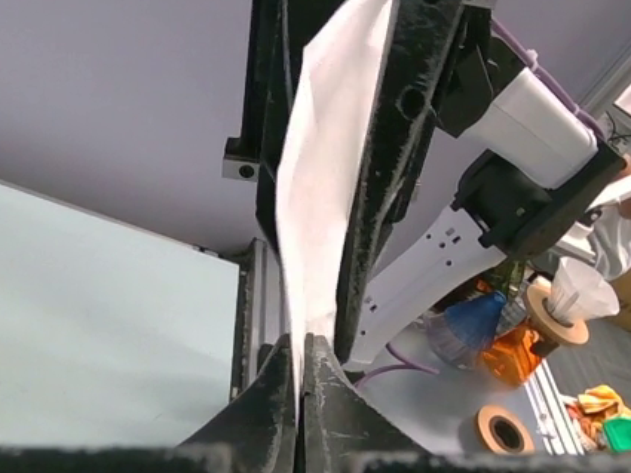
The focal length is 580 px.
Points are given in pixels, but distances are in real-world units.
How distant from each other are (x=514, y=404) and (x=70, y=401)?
685 millimetres

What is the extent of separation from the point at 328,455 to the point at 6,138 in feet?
2.768

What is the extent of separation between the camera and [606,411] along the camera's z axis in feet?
6.960

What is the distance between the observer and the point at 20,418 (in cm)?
54.4

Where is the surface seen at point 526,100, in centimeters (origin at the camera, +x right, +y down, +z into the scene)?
(14.1, -9.1, 39.4)

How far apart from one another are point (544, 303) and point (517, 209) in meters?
0.454

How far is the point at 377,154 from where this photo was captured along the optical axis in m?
0.196

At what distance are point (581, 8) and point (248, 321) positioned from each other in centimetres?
57.2

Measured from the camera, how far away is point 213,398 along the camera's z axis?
0.666 meters

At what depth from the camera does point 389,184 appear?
0.202 metres

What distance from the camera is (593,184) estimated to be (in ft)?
1.575

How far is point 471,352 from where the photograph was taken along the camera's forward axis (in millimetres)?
936

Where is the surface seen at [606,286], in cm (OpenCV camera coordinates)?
(45.0, 7.8, 89.3)

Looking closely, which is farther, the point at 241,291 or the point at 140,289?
the point at 241,291

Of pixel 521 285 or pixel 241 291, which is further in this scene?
pixel 521 285

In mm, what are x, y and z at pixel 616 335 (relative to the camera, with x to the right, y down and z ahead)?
(1661, 549, 3163)

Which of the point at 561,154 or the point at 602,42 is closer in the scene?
the point at 561,154

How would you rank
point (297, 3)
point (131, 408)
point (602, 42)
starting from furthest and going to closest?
point (602, 42) > point (131, 408) > point (297, 3)

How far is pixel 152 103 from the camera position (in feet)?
2.514

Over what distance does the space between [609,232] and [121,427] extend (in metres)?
1.444

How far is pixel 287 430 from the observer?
0.085 metres

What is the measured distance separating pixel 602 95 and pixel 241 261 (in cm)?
55.5

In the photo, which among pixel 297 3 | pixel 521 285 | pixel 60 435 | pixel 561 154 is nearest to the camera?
pixel 297 3
